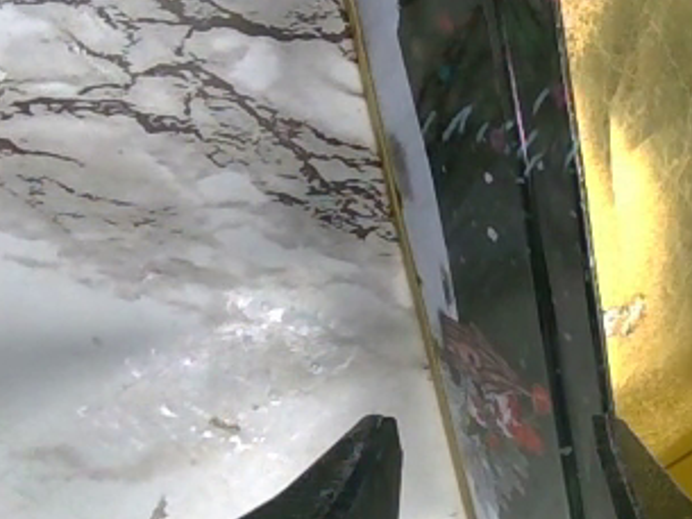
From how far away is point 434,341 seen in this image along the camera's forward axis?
19.2 centimetres

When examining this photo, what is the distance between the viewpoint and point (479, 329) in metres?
0.169

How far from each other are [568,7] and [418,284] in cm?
5.9

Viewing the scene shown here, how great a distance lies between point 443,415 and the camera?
7.92 inches

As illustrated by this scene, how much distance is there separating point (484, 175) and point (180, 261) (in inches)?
2.10

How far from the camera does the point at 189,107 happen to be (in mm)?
162

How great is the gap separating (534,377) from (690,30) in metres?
0.088

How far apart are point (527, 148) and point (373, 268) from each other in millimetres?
56

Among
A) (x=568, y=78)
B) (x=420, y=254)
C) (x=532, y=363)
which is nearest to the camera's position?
(x=568, y=78)

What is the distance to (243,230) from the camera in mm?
171

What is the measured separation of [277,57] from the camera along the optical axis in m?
0.166

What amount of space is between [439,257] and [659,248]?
6.5 cm

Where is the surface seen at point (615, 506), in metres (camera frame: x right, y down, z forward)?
(0.028, 0.026, 0.100)

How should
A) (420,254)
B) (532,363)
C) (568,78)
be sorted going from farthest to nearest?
(420,254), (532,363), (568,78)

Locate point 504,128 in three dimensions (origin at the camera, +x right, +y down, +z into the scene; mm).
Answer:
(23, -18, 137)

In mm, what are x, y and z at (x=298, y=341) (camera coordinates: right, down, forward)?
(-8, 15, 182)

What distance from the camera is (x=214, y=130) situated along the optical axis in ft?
0.540

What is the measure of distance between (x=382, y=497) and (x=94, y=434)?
0.215ft

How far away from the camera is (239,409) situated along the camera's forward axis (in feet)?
0.593

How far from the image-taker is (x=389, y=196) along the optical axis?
181mm

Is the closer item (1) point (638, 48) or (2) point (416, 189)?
(2) point (416, 189)

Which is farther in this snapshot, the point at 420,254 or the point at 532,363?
the point at 420,254
